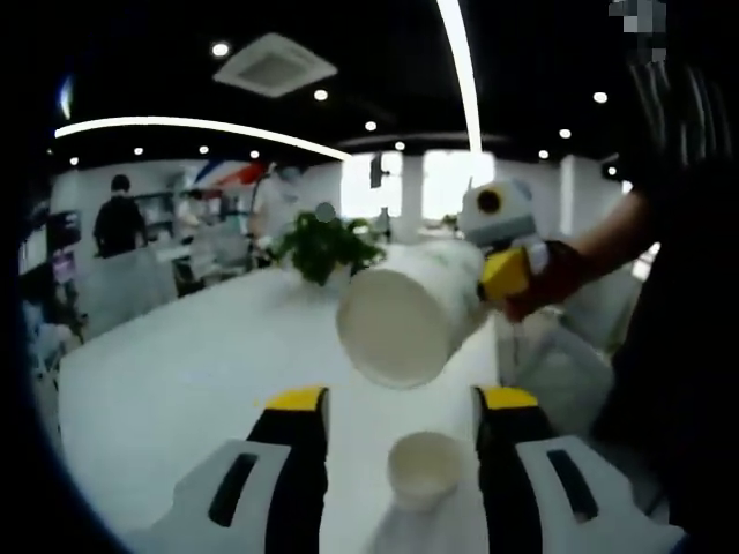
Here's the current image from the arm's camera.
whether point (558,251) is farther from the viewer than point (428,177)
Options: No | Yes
No
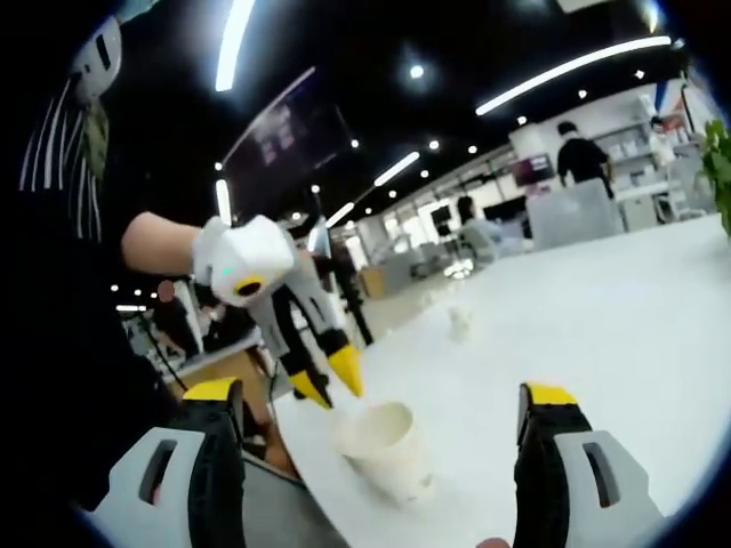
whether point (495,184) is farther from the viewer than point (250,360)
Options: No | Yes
Yes
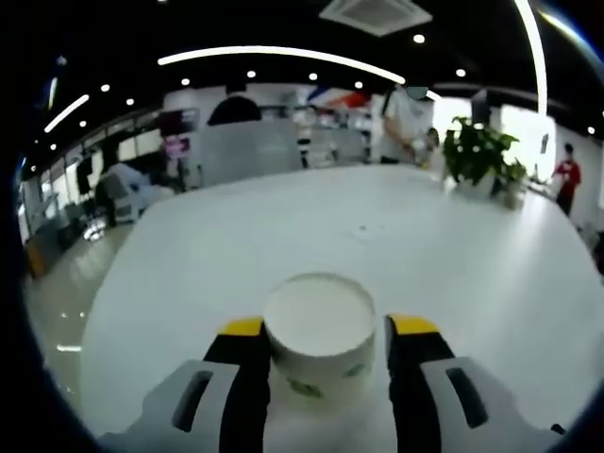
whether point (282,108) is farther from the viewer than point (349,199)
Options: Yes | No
Yes
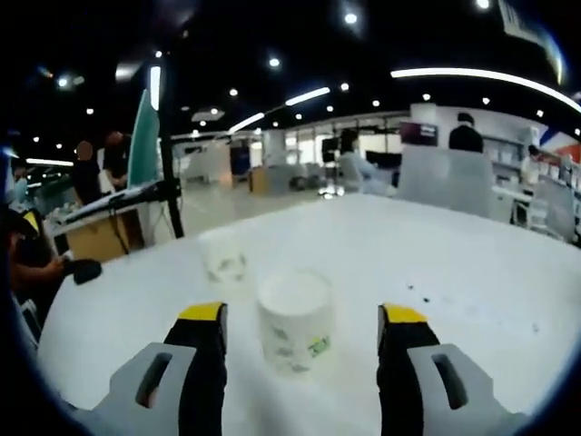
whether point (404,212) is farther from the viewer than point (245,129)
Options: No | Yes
No
